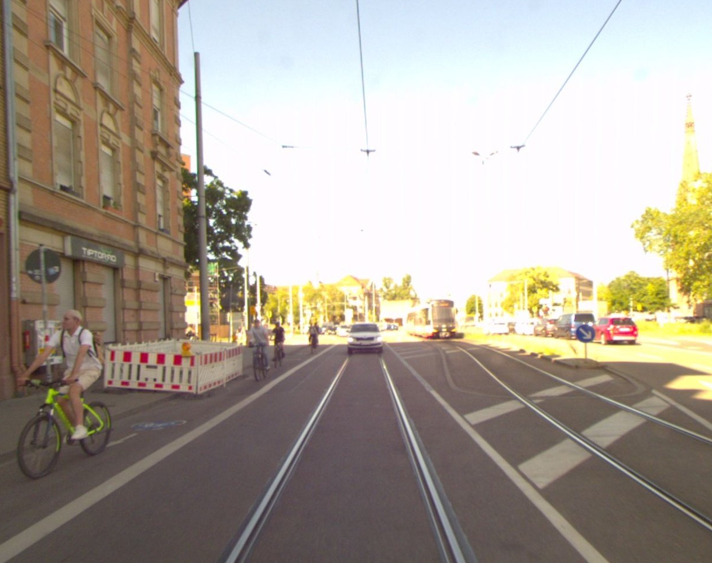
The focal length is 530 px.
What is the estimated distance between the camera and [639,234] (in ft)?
232

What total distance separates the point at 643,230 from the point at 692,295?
13204 mm

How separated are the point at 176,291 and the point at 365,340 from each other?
395 inches

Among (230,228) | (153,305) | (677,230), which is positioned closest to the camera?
(153,305)

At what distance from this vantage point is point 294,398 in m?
12.2

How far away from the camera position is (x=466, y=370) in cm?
1656

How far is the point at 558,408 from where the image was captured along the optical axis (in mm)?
9166

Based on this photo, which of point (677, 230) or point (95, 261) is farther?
point (677, 230)

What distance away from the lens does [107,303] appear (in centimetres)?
1643

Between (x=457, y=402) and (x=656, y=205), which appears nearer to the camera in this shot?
(x=457, y=402)

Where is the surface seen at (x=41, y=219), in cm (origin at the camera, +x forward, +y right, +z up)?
(1291, -732, 139)

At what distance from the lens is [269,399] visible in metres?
12.2

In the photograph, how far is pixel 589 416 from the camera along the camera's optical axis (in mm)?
8345

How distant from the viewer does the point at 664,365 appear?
16989 mm

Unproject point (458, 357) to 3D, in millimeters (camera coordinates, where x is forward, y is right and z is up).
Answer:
(22488, 4489, -3305)

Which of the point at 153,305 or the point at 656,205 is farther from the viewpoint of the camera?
the point at 656,205

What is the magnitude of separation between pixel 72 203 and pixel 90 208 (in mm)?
1015

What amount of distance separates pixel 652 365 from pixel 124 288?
1722cm

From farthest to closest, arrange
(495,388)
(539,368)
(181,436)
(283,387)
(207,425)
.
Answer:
(539,368) > (283,387) > (495,388) > (207,425) > (181,436)

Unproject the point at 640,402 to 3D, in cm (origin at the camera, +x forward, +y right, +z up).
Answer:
(977, 544, -231)

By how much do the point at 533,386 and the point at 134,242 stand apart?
1325 centimetres

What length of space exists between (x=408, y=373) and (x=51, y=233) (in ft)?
33.9

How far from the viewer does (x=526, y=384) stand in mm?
12484
